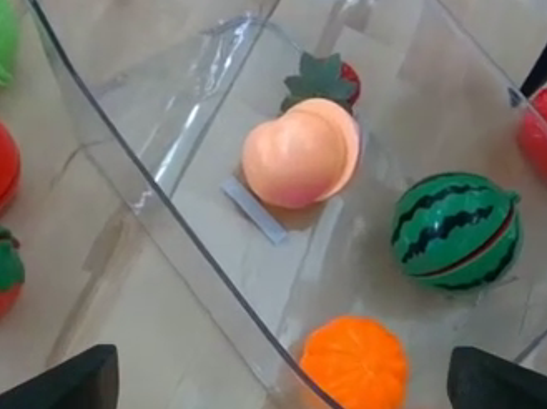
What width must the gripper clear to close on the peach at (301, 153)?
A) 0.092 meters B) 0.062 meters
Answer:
B)
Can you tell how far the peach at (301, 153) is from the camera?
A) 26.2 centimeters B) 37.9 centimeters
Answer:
A)
